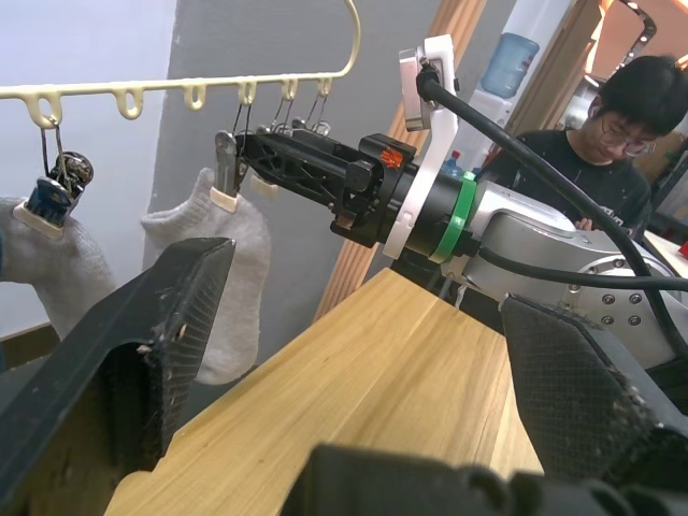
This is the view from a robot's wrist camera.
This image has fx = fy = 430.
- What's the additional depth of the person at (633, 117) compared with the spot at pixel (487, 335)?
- 0.278m
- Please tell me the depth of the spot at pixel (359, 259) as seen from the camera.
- 0.556m
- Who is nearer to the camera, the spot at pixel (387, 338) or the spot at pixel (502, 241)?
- the spot at pixel (502, 241)
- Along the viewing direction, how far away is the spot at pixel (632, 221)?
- 1.008m
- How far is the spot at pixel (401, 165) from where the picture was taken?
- 0.210m
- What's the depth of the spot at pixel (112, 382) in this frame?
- 0.061m
